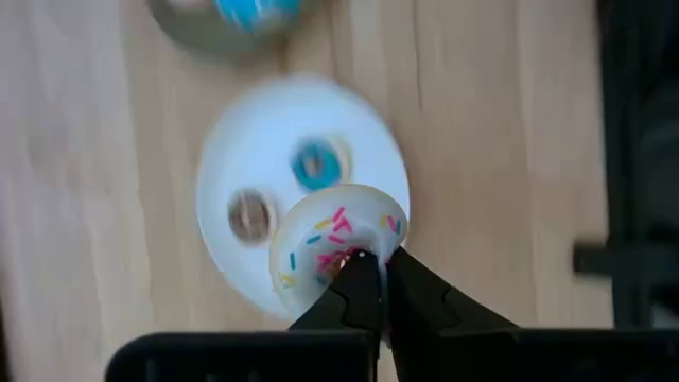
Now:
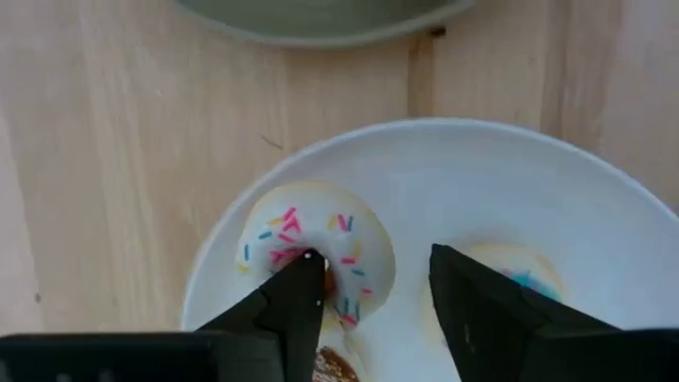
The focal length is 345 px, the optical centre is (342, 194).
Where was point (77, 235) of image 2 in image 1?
[152, 162]
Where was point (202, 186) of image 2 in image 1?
[202, 130]
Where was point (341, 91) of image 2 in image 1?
[254, 79]
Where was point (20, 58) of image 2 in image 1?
[133, 84]
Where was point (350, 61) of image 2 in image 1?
[256, 66]
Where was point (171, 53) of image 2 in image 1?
[190, 73]
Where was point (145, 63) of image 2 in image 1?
[180, 78]
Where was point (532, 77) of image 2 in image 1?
[325, 62]
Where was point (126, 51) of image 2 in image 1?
[173, 75]
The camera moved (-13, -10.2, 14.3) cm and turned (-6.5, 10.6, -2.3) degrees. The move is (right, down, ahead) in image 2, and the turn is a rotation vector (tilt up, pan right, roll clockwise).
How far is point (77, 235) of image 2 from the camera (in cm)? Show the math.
Same point in image 1: (152, 162)
Lens distortion: small
Without the rotation = (152, 162) rotated by (6.5, -10.6, 2.3) degrees = (56, 104)
Shift in y = 104 - 235 = -131 px
Pixels from centre = 104 - 194 = -90 px
Depth = (focal length × move down - pixels from centre × move ahead) / shift = (345 × (-10.2) - (-90) × 14.3) / (-131) = (-3519 - (-1287)) / (-131) = -2232 / (-131) = 17.0 cm
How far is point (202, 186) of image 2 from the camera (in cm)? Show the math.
Same point in image 1: (202, 130)
Lens distortion: small
Without the rotation = (202, 130) rotated by (6.5, -10.6, 2.3) degrees = (119, 72)
Shift in y = 72 - 186 = -114 px
Pixels from centre = 72 - 194 = -122 px
Depth = (focal length × move down - pixels from centre × move ahead) / shift = (345 × (-10.2) - (-122) × 14.3) / (-114) = (-3519 - (-1744.6)) / (-114) = -1774.4 / (-114) = 15.6 cm
